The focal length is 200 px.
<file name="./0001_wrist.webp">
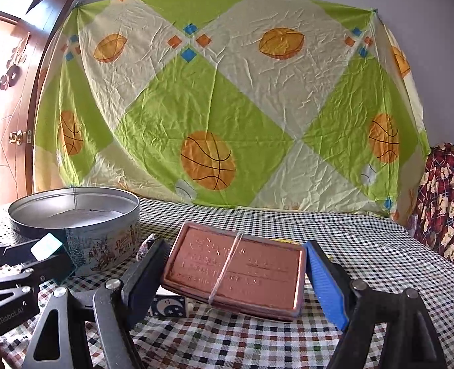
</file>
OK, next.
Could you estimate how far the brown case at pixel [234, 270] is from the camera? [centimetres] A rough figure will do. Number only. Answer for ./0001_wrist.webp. 10
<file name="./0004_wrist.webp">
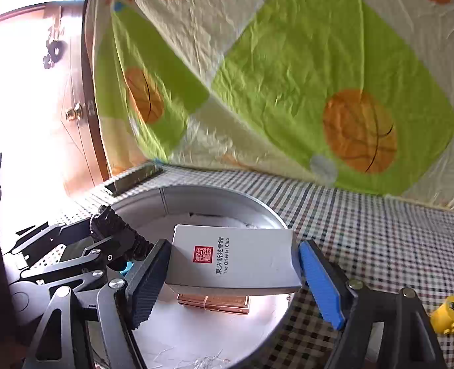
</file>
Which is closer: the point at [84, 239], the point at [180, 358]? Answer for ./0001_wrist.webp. point at [180, 358]
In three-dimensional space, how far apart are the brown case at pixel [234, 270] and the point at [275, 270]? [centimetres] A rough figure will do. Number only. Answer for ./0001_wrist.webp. 2
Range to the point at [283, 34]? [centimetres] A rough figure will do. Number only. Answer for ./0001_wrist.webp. 48
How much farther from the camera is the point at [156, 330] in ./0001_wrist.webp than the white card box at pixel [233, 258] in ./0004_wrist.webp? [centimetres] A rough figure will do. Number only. 3
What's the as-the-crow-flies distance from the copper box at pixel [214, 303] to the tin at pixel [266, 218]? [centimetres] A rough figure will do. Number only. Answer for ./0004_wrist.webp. 12
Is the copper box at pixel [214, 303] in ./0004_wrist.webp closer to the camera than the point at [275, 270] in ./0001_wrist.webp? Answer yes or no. no
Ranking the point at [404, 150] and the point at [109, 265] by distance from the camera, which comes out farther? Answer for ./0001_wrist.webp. point at [404, 150]
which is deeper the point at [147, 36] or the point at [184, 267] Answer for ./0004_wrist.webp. point at [147, 36]
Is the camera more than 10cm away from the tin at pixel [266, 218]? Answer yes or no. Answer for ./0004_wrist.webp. yes
